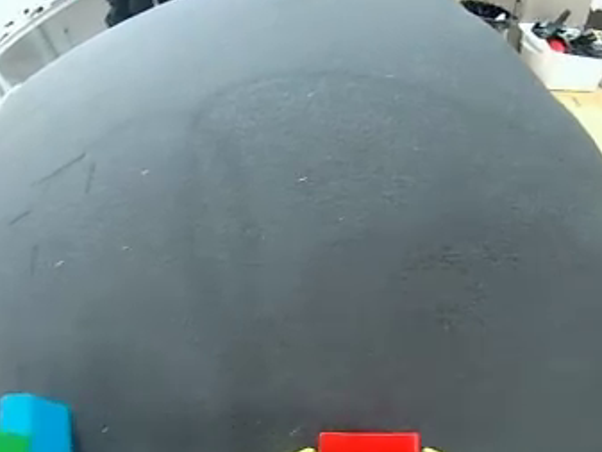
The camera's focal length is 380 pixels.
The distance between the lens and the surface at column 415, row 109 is 224 millimetres.
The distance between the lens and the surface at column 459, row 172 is 188 millimetres.
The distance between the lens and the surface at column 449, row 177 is 187 millimetres.
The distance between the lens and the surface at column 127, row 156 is 255 millimetres.
